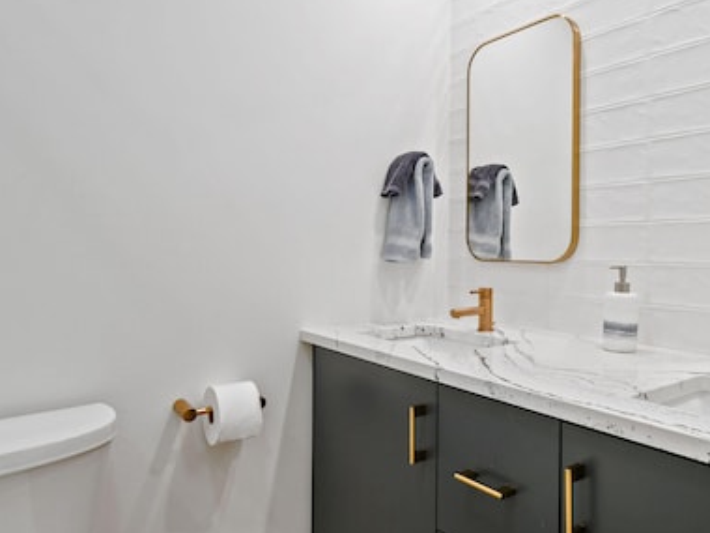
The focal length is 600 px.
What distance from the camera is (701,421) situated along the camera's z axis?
772 millimetres

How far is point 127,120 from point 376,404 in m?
0.88

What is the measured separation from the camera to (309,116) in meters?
1.71

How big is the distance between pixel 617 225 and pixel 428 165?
603mm

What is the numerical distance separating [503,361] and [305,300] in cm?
67

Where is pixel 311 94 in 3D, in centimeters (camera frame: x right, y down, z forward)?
(-12, -48, 171)

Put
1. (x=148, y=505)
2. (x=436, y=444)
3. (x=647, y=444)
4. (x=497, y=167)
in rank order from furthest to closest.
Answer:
(x=497, y=167)
(x=148, y=505)
(x=436, y=444)
(x=647, y=444)

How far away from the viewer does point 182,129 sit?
1.52m

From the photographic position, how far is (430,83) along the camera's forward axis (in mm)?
1946

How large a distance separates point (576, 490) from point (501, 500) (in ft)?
0.62

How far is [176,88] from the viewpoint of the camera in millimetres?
1513

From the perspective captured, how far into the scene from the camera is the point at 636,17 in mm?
1399

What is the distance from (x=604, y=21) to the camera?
1481mm

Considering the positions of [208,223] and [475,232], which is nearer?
[208,223]

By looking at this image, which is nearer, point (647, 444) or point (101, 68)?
point (647, 444)

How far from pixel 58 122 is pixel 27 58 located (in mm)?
136

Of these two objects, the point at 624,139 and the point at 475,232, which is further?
the point at 475,232

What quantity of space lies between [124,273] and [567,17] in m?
1.31

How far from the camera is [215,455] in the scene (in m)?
1.58

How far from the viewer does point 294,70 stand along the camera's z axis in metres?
1.68

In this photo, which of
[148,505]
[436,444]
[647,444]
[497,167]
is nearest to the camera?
[647,444]

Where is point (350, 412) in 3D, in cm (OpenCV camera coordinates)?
(-1, 38, 153)

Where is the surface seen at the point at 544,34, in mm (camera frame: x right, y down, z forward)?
(535, -648, 1643)
